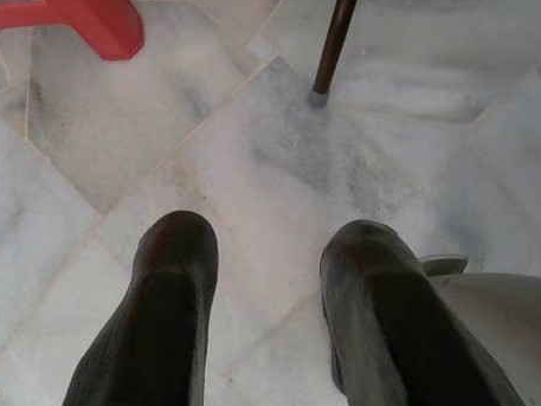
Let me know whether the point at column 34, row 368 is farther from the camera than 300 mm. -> Yes.
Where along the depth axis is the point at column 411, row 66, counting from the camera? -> Seen from the camera, the point at column 411, row 66 lies at a depth of 662 mm.
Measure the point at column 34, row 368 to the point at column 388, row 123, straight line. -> The distance from the point at column 34, row 368 to the point at column 388, row 123 is 594 mm.
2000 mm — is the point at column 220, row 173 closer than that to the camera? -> Yes.
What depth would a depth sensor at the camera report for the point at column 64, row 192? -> The photo places the point at column 64, row 192 at a depth of 662 mm.
